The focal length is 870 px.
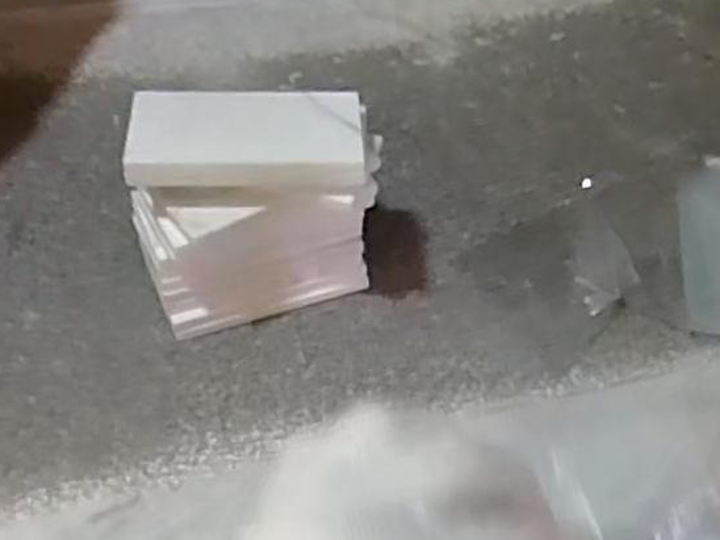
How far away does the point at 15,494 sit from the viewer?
54.5cm

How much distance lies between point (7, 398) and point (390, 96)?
45.5 centimetres

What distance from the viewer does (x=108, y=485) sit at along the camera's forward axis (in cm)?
54.9

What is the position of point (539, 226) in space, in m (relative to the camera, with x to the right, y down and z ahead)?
(0.153, -0.036, 0.744)

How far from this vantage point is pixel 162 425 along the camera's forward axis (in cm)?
58.4

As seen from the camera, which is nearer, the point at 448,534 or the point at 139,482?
the point at 448,534

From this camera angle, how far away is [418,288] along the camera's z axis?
683mm

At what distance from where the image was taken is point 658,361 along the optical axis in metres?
0.642

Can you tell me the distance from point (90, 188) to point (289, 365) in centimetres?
25.9

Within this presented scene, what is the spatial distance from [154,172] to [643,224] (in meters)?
0.411

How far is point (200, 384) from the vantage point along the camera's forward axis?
60.7 cm

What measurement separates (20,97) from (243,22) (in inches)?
9.48

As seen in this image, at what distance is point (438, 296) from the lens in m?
0.676

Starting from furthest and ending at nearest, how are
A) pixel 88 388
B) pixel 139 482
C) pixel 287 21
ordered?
pixel 287 21 > pixel 88 388 > pixel 139 482

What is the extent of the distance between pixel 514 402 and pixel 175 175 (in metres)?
0.276

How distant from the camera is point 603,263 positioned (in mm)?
666

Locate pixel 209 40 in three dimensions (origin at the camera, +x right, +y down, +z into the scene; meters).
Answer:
(-0.151, -0.231, 0.926)

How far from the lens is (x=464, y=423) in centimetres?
58.4

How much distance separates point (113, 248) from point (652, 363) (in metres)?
0.428

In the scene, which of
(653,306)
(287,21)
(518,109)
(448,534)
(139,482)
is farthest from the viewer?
(287,21)

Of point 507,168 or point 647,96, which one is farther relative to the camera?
point 647,96

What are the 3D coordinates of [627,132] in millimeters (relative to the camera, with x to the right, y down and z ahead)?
(257, -131, 843)

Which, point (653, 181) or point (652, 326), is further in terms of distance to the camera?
point (653, 181)
